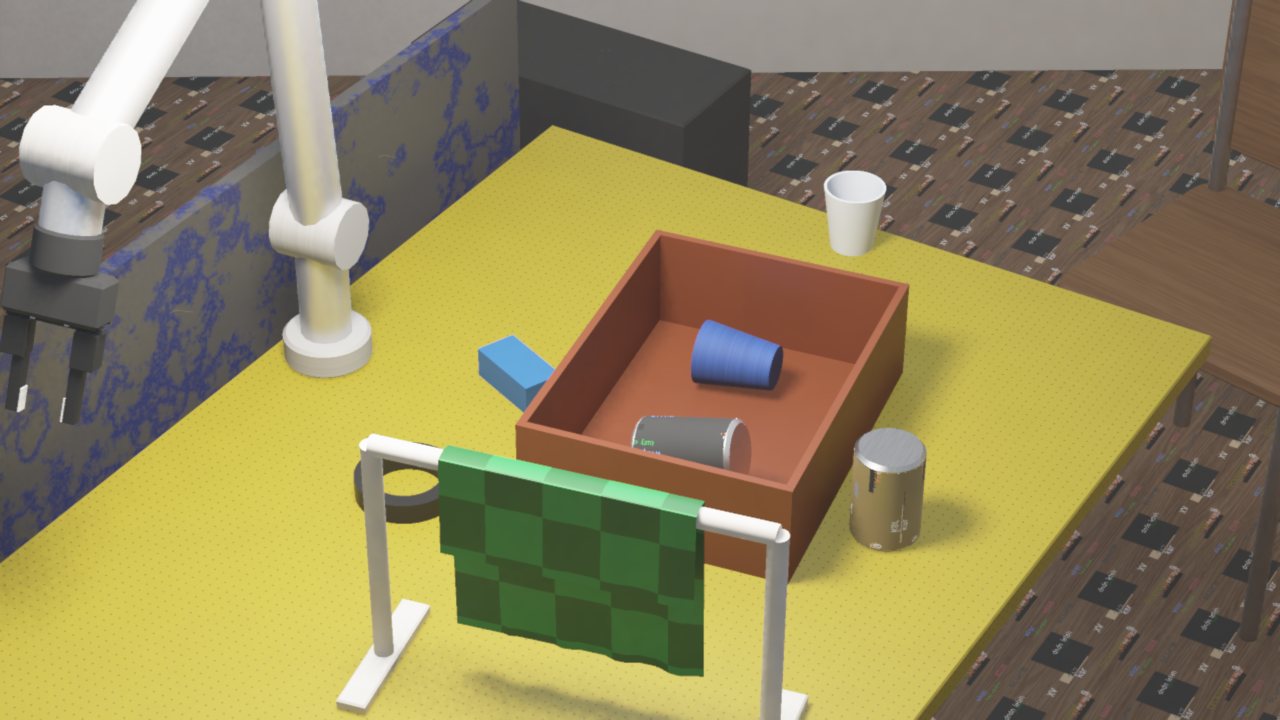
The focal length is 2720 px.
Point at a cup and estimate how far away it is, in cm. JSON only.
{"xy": [853, 210], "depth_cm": 322.3}
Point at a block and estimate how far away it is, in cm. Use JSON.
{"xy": [513, 370], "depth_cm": 301.2}
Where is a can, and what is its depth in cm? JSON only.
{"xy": [887, 489], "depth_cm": 276.4}
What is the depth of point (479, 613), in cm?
261.7
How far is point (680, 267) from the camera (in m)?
3.100
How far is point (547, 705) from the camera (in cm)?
262.3
